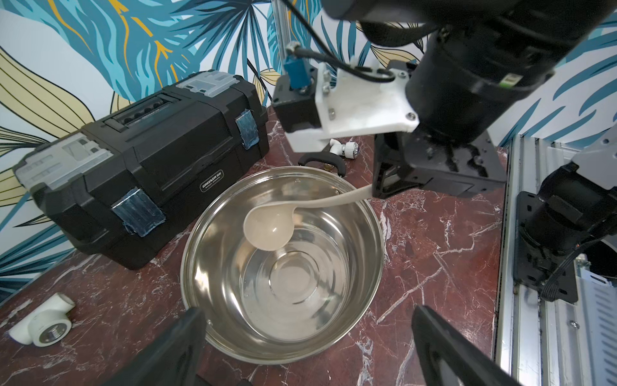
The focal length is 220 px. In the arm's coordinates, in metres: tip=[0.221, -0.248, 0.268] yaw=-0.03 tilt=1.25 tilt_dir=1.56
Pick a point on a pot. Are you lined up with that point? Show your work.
Pot: pixel (207, 267)
Spot straight below the gripper: (320, 384)
Error right in the picture ≈ -0.154 m
Error up in the picture ≈ 0.113 m
Picture right, in the arm's axes = (cos(yaw), sin(yaw)) = (cos(-0.03), sin(-0.03)) = (1.000, -0.030)
Picture up, in the arm's axes = (-sin(yaw), cos(yaw)) = (0.030, 1.000)
Move = error right × picture right + error up × picture up = -0.154 × (1.000, -0.030) + 0.113 × (0.030, 1.000) = (-0.151, 0.118) m
Target = tip + move = (0.221, -0.248) + (-0.151, 0.118) = (0.070, -0.130) m
Distance to move = √((-0.151)² + 0.118²) = 0.192 m
Lined up (within 0.02 m)? 0.192 ≥ 0.02, so no
